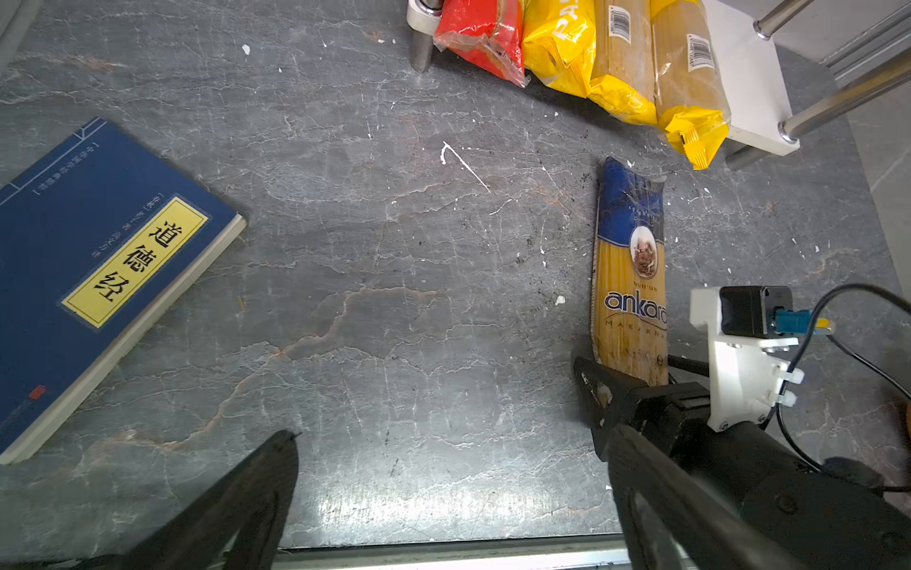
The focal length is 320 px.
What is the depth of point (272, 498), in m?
0.08
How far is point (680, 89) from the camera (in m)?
0.30
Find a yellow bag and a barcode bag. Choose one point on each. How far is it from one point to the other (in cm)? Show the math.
Yellow bag: pixel (558, 38), depth ~ 25.8 cm
Barcode bag: pixel (694, 113), depth ~ 29.1 cm
Gap in the image plane ~ 14.2 cm
Depth gap = 29.1 - 25.8 = 3.3 cm
Distance = sqrt(gap in the image plane**2 + depth gap**2) = sqrt(14.2**2 + 3.3**2) = 14.6 cm
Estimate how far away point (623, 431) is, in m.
0.09
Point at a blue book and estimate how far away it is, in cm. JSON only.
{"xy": [112, 232], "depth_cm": 22.4}
